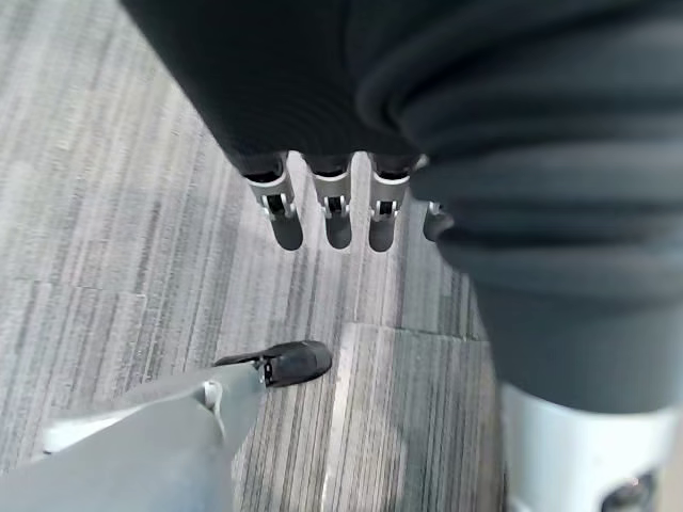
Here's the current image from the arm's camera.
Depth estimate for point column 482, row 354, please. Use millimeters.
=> 582
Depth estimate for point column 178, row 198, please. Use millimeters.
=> 530
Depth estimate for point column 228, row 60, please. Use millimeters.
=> 61
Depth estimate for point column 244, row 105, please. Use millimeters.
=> 73
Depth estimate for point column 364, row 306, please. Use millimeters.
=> 555
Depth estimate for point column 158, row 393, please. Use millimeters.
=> 213
